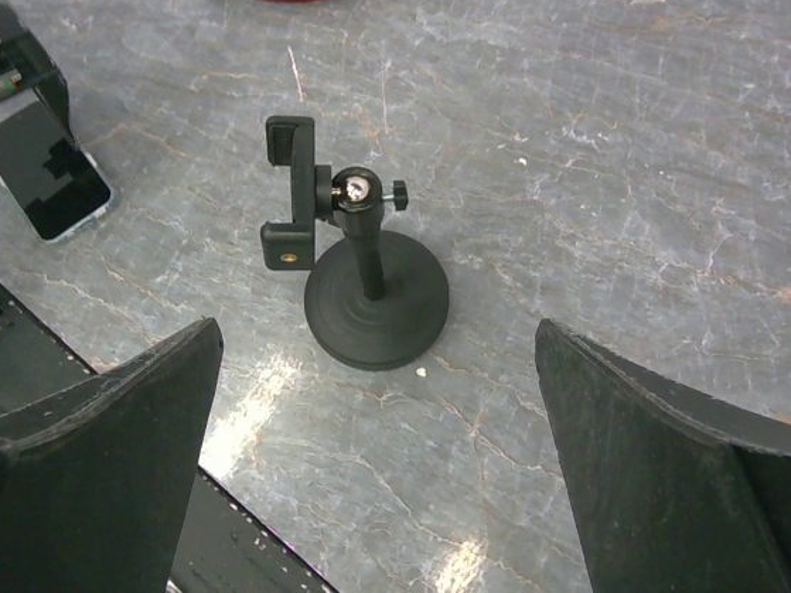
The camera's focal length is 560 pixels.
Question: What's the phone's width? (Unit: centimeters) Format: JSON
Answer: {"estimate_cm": 6.9}

